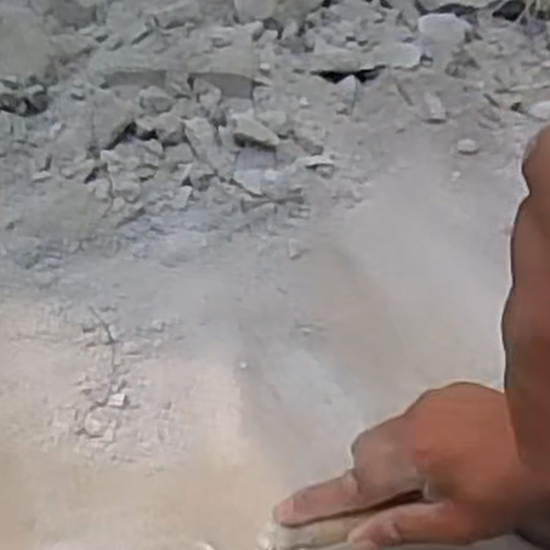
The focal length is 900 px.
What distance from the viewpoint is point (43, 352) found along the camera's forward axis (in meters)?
0.645

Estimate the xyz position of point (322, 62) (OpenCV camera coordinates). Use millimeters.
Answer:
(46, -212, 925)

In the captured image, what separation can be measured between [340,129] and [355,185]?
0.233 ft

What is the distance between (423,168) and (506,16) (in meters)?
0.337

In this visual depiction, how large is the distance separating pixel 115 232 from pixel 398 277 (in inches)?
9.48

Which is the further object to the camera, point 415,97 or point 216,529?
point 415,97

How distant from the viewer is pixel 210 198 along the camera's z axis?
31.08 inches

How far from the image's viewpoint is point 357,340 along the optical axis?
2.332 feet

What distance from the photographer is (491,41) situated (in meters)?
1.077

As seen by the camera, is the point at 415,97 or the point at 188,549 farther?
the point at 415,97

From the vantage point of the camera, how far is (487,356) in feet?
2.340

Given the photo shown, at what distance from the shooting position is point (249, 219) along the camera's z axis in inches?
30.77

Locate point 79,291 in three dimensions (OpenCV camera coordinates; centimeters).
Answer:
(-15.4, 1.3, 69.6)

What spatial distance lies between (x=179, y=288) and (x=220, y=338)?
59 mm

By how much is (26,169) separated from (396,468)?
45.7 centimetres

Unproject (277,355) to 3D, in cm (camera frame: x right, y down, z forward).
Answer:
(0.1, 6.1, 68.6)

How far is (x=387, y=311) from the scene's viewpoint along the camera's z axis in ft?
2.430

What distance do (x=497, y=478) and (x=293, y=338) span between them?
25.8cm

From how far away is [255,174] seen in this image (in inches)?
31.84

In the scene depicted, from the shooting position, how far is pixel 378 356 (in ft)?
2.305
